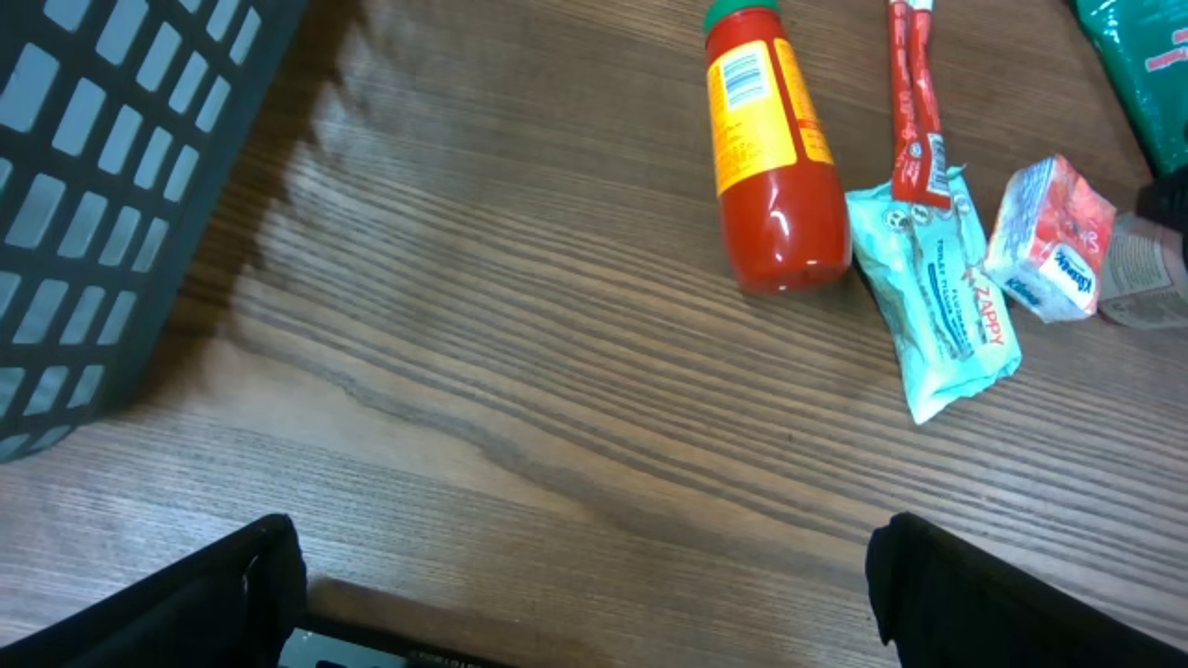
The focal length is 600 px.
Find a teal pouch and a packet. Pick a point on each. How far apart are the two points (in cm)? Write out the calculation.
Teal pouch: at (917, 242), depth ~ 31.2 cm
Packet: at (1053, 229), depth ~ 30.3 cm
Offset across the image ~ 6.5 cm
Depth offset = 31.2 - 30.3 = 0.9 cm
Total distance = sqrt(offset across the image**2 + depth offset**2) = sqrt(6.5**2 + 0.9**2) = 6.6 cm
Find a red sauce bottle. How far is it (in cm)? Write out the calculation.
Location: (786, 221)
Edge pixels: (715, 151), (823, 134)
Size in the image = sqrt((823 - 715)**2 + (151 - 134)**2) = 109 px
Real size ~ 5.2 cm
Depth = focal length * real size / size in the image = 600 * 5.2 / 109 = 28.6 cm
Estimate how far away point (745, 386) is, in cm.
33.4
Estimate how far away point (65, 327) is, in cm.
24.2
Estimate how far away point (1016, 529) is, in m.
0.332
